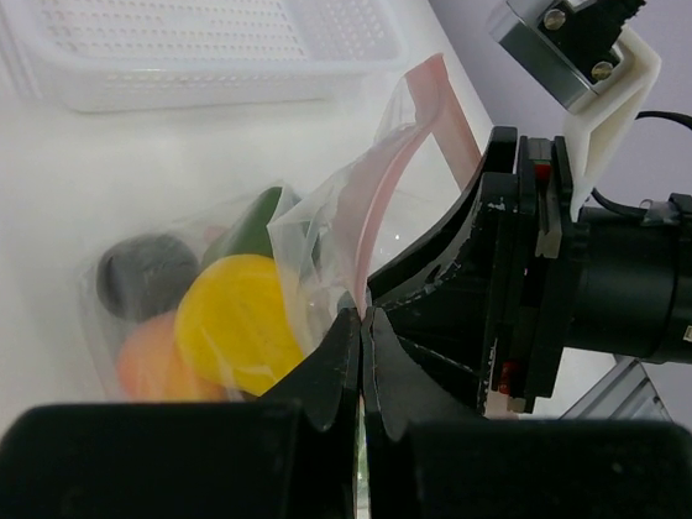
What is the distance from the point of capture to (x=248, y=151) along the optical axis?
1.538ft

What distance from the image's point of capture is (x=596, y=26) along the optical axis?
0.131 metres

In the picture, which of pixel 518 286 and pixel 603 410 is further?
pixel 603 410

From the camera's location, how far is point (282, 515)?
3.3 centimetres

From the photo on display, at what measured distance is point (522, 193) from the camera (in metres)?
0.154

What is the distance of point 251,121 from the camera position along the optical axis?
1.585 ft

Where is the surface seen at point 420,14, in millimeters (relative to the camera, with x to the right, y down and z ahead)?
(115, -376, 732)

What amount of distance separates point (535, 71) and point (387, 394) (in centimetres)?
11.0

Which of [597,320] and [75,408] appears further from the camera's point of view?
[597,320]

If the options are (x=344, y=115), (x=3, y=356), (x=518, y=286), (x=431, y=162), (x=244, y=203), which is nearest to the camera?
(x=518, y=286)

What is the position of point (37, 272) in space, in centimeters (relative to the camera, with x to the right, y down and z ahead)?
(-21.4, 0.9, 33.8)

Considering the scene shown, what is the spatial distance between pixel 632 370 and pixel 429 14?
61.7 centimetres

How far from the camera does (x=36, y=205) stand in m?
0.353

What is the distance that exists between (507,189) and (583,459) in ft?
0.451

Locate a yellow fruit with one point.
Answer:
(235, 333)

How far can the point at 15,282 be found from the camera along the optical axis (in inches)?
12.93

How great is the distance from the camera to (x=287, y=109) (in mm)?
514

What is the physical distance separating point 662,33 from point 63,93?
64.7 centimetres
